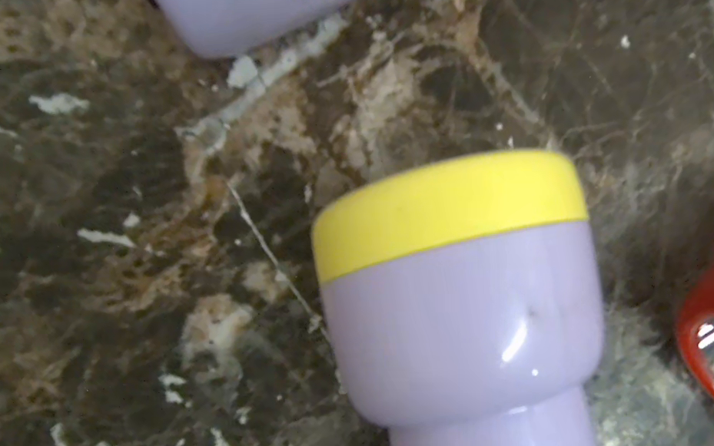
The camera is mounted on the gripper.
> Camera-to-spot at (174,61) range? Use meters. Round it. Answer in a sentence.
In this image, the depth of the spot at (174,61) is roughly 0.12 m.
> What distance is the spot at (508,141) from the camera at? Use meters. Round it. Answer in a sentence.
The scene depth at the spot at (508,141) is 0.12 m.
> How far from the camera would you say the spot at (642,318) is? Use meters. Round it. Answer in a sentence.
The depth of the spot at (642,318) is 0.11 m.
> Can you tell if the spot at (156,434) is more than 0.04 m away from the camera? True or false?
true
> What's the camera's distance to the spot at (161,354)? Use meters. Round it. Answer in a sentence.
From the lens, the spot at (161,354) is about 0.11 m away.
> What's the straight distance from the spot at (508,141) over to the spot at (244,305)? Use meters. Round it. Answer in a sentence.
In the real scene, the spot at (508,141) and the spot at (244,305) are separated by 0.07 m, point to point.
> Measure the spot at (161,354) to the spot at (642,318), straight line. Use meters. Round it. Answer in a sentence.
The spot at (161,354) and the spot at (642,318) sit about 0.10 m from each other.
